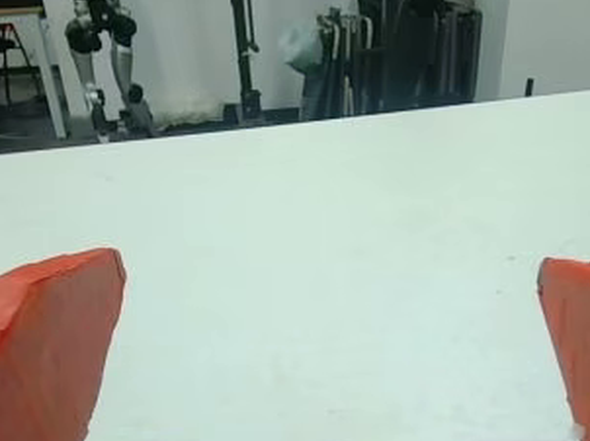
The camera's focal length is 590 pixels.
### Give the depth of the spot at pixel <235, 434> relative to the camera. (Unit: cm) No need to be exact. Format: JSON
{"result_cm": 21}

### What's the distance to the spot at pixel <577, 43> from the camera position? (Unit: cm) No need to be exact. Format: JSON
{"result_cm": 173}

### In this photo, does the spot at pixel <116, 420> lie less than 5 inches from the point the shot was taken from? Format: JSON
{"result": false}

